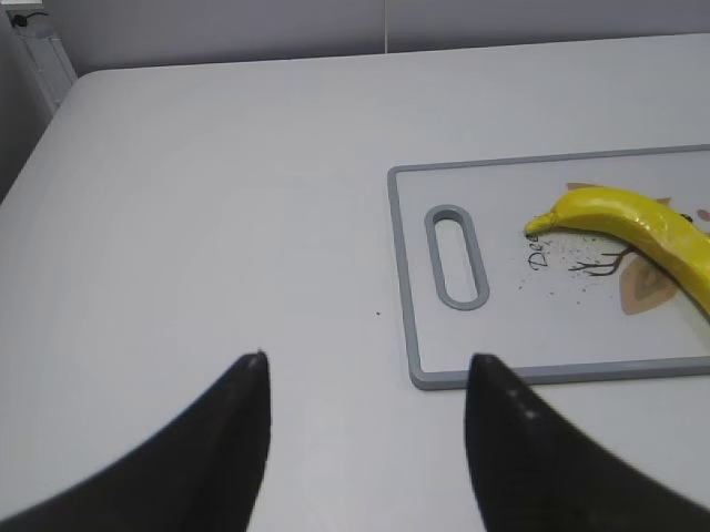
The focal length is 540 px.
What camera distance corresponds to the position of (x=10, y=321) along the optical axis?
43.4cm

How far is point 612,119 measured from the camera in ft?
1.794

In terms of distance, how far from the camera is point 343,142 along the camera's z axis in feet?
1.826

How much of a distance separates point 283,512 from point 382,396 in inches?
3.70

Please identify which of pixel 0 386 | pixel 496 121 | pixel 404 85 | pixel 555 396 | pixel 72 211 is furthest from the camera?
pixel 404 85

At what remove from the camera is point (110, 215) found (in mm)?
509

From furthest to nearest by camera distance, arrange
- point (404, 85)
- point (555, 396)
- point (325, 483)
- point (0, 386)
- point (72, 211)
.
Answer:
1. point (404, 85)
2. point (72, 211)
3. point (0, 386)
4. point (555, 396)
5. point (325, 483)

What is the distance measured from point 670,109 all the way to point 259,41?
0.463 meters

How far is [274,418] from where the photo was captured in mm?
364

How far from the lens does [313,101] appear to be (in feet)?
1.999

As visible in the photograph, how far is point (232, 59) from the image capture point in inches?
26.87

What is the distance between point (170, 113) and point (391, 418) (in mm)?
434

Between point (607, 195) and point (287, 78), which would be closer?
point (607, 195)

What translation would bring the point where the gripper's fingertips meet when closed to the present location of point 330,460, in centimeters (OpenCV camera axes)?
(-2.0, 10.0, 22.3)

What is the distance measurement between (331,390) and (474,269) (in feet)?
0.486

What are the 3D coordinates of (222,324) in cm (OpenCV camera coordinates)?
(-10.4, 5.7, 41.8)

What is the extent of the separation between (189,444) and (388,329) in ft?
1.074

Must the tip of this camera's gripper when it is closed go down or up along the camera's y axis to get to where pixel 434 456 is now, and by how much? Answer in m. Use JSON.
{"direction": "down", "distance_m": 0.096}

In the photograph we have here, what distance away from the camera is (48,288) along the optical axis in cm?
45.4

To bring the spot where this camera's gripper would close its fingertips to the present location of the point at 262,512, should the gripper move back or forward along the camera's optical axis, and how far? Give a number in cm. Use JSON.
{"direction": "forward", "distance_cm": 20.6}

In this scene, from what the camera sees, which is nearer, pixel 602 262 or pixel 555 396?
pixel 555 396

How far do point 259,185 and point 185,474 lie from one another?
1.522 feet

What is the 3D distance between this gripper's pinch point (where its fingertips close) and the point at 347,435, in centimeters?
24.9

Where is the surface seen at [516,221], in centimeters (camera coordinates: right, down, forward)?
(13.4, -2.5, 46.1)

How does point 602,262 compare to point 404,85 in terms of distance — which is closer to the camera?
point 602,262

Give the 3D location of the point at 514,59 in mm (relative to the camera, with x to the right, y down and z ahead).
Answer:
(181, -221, 634)

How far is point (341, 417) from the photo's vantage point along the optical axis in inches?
14.24
